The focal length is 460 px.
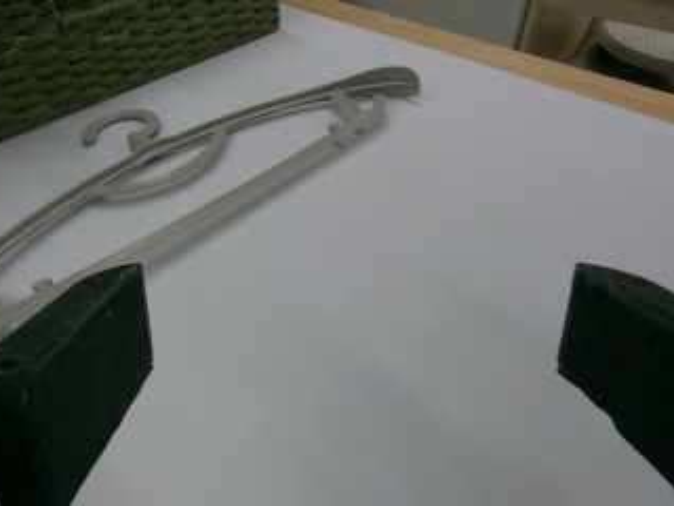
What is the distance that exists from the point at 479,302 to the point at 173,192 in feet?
0.712

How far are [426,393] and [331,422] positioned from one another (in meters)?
0.047

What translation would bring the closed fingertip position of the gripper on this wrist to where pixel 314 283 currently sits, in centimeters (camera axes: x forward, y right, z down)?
(15.0, -1.6, 1.1)

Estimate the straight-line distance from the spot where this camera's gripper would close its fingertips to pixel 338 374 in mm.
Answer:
123

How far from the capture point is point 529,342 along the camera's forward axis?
234 mm

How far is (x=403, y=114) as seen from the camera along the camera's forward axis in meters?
0.385

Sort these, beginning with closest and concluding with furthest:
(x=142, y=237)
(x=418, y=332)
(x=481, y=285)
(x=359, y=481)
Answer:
1. (x=359, y=481)
2. (x=418, y=332)
3. (x=481, y=285)
4. (x=142, y=237)

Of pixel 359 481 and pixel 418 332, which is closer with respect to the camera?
pixel 359 481

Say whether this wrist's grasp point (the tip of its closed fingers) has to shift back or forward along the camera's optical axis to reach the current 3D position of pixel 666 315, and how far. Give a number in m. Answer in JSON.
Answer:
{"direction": "back", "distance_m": 0.037}

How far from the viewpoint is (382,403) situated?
21.3cm

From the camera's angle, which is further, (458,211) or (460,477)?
(458,211)

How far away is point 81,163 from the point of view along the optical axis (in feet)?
1.140

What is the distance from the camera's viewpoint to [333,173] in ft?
1.089

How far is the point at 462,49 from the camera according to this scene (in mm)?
506

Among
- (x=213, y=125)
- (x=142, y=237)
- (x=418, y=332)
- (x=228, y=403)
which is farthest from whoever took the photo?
(x=213, y=125)

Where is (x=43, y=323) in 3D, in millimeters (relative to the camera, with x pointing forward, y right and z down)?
(69, -46, 11)

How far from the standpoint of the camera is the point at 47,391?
6.1 centimetres

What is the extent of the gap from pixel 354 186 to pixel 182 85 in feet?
0.747

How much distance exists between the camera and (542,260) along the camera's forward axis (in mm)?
273

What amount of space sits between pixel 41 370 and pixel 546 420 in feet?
0.676

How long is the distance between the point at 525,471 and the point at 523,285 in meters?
0.102

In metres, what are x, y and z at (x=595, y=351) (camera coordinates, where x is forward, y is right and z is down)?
(0.088, 0.048, 0.018)

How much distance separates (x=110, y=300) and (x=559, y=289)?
242 mm

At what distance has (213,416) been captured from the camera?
209 mm

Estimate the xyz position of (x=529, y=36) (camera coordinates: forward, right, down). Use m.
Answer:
(1.394, 0.575, -0.648)

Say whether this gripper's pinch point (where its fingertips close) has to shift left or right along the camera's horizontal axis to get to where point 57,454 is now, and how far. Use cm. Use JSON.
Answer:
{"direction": "left", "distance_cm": 4.3}
